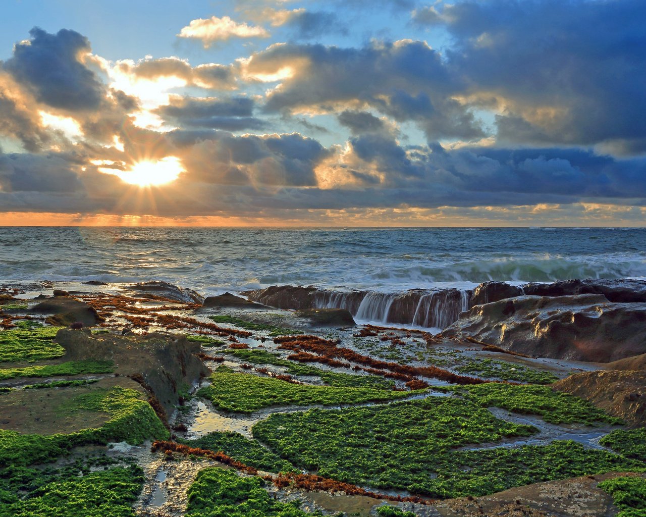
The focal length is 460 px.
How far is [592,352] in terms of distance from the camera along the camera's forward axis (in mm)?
23156

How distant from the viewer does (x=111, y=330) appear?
22.2 meters

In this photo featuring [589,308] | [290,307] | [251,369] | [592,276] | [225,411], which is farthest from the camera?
[592,276]

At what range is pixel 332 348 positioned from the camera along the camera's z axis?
24484 millimetres

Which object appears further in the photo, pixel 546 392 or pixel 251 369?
pixel 251 369

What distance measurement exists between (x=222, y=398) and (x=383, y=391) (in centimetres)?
549

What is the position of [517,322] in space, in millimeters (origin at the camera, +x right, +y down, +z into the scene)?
(11514, 3808, 27453)

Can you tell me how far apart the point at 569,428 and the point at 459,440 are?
366 cm

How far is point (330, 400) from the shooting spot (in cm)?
1511

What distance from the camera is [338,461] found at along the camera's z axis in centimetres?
1061

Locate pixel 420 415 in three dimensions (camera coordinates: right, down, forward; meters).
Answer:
(2.85, 4.59, 13.60)

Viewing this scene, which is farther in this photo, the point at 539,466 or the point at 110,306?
the point at 110,306

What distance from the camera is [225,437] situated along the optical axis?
11.8 meters

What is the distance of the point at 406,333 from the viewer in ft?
96.8

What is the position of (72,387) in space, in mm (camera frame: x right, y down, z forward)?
(-6995, 3607, 12977)

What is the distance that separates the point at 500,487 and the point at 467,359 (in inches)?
534

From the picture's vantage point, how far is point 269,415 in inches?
536

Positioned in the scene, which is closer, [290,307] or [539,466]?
[539,466]

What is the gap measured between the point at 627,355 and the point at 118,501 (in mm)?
22624

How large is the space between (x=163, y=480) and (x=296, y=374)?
10577 mm

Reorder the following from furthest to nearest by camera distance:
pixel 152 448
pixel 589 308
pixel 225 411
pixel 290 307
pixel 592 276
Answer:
pixel 592 276 > pixel 290 307 > pixel 589 308 > pixel 225 411 > pixel 152 448

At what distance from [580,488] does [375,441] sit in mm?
4584

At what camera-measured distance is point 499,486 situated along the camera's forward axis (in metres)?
9.54
